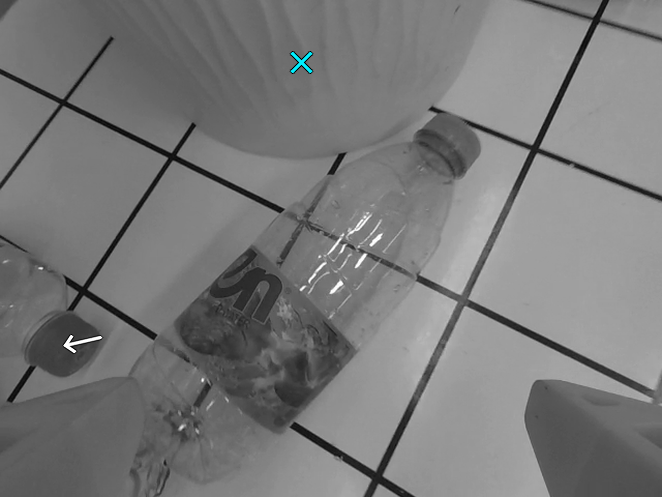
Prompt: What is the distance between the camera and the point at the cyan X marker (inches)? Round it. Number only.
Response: 6

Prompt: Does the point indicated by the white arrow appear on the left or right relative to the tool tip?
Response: left

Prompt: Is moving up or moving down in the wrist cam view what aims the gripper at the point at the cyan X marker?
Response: up

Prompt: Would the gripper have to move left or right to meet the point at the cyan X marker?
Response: left

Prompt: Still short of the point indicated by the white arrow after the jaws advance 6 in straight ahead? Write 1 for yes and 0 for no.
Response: 0

